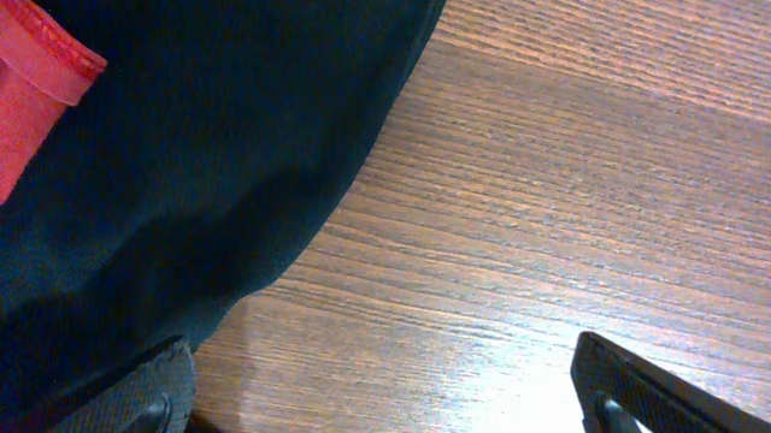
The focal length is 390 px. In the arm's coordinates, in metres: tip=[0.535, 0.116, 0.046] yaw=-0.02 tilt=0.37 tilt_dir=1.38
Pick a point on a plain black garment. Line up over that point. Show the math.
Plain black garment: at (186, 181)
Where the gripper would land: (374, 296)
Error right in the image ≈ -0.062 m
Error up in the image ≈ 0.042 m
Image right, in the arm's axes = (cos(yaw), sin(yaw)) = (cos(-0.02), sin(-0.02)) = (1.000, -0.020)
Image up, in the arm's axes = (-sin(yaw), cos(yaw)) = (0.020, 1.000)
Move = error right · image right + error up · image up = -0.062 · (1.000, -0.020) + 0.042 · (0.020, 1.000) = (-0.061, 0.043) m
New position = tip + move = (0.535, 0.116) + (-0.061, 0.043) = (0.474, 0.159) m
Length of the move = √((-0.061)² + 0.043²) = 0.075 m
Lined up to begin with (within 0.02 m)? 0.075 ≥ 0.02, so no
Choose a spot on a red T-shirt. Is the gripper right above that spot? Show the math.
Red T-shirt: at (52, 67)
Where the gripper would land: (374, 296)
Error right in the image ≈ -0.086 m
Error up in the image ≈ 0.071 m
Image right, in the arm's axes = (cos(yaw), sin(yaw)) = (cos(-0.02), sin(-0.02)) = (1.000, -0.020)
Image up, in the arm's axes = (-sin(yaw), cos(yaw)) = (0.020, 1.000)
Move = error right · image right + error up · image up = -0.086 · (1.000, -0.020) + 0.071 · (0.020, 1.000) = (-0.085, 0.073) m
New position = tip + move = (0.535, 0.116) + (-0.085, 0.073) = (0.450, 0.189) m
Length of the move = √((-0.085)² + 0.073²) = 0.112 m
Lined up (within 0.02 m)? 0.112 ≥ 0.02, so no
